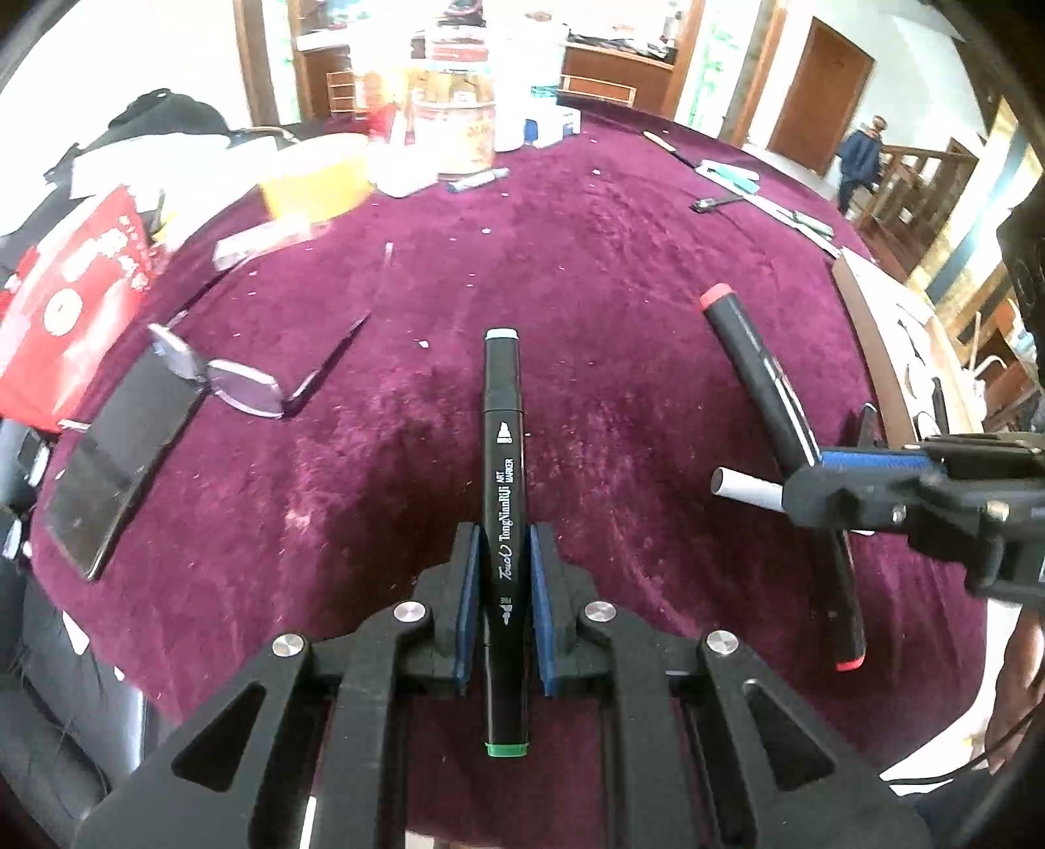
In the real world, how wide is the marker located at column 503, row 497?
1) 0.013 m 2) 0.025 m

1) 0.013 m

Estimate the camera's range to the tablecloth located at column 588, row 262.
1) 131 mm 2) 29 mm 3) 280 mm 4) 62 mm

3) 280 mm

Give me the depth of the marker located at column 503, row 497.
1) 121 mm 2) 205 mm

1) 121 mm

